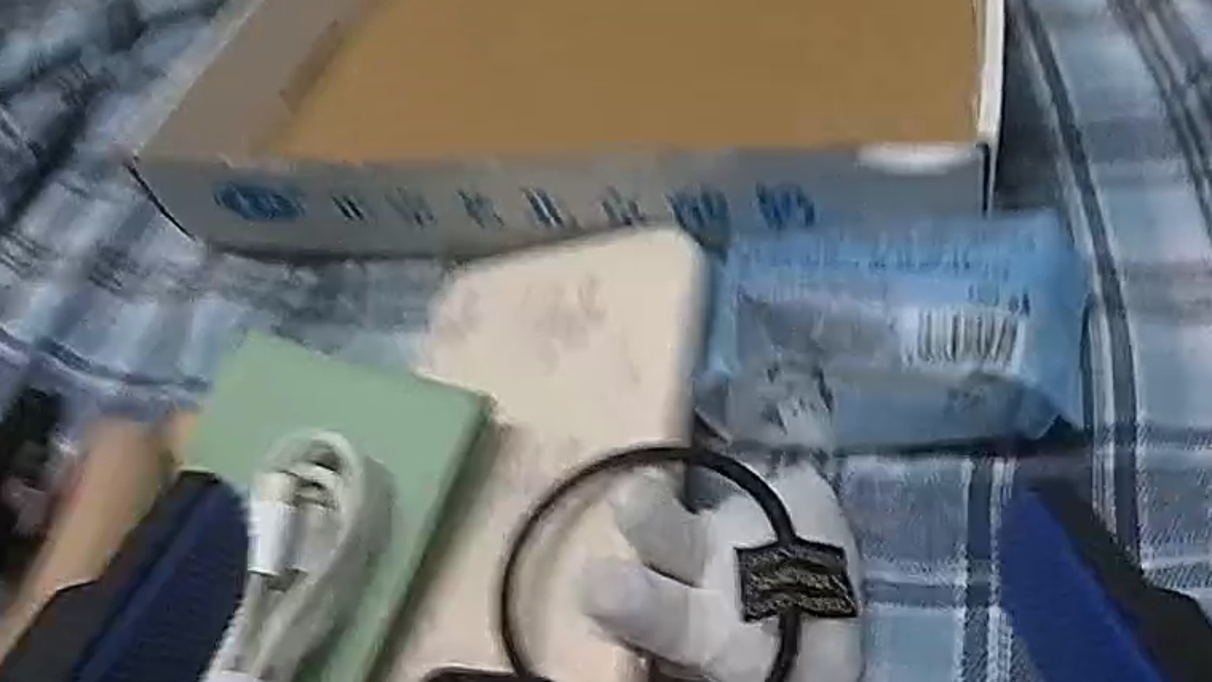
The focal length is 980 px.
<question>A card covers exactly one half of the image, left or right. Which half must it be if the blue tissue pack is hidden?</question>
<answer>Right</answer>
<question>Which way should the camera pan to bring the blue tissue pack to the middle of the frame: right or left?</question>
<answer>Right</answer>
